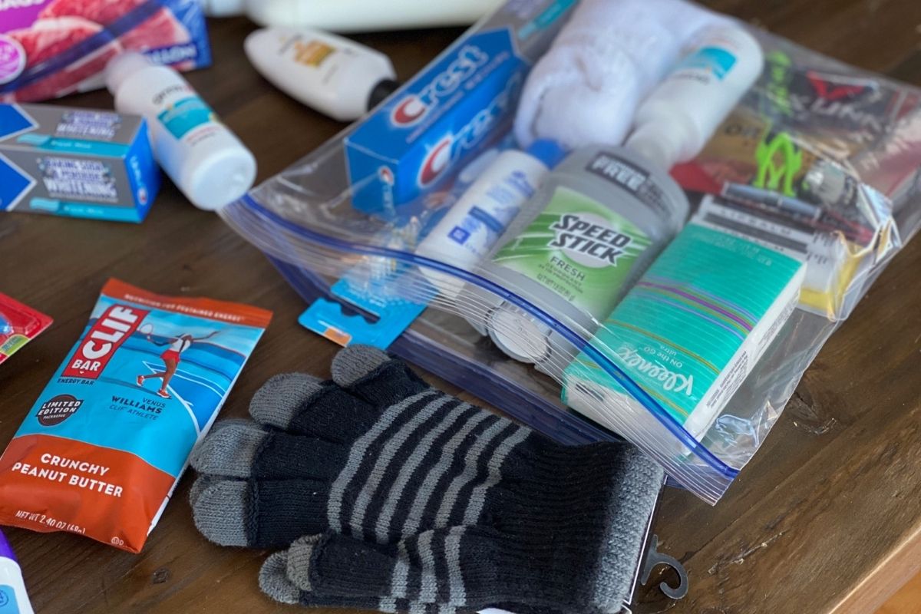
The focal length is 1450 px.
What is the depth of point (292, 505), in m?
0.601
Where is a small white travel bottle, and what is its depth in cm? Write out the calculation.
Location: (183, 132)
Opposite edges: (117, 56), (239, 196)
Apparent size = √((239 - 117)² + (196 - 56)²) = 186 px
Actual size ≈ 9.4 cm
Depth = focal length × actual size / apparent size = 1450 × 9.4 / 186 = 73.3 cm
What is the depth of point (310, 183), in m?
0.747
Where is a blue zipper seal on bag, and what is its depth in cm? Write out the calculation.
Location: (520, 304)
Opposite edges: (248, 193), (737, 470)
Apparent size = √((737 - 248)² + (470 - 193)²) = 562 px
Actual size ≈ 24.4 cm
Depth = focal length × actual size / apparent size = 1450 × 24.4 / 562 = 63.0 cm
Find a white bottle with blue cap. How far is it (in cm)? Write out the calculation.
Location: (485, 211)
Opposite edges: (428, 279), (548, 141)
Apparent size = √((548 - 428)² + (279 - 141)²) = 183 px
Actual size ≈ 8.8 cm
Depth = focal length × actual size / apparent size = 1450 × 8.8 / 183 = 69.7 cm
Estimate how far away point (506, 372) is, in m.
0.668
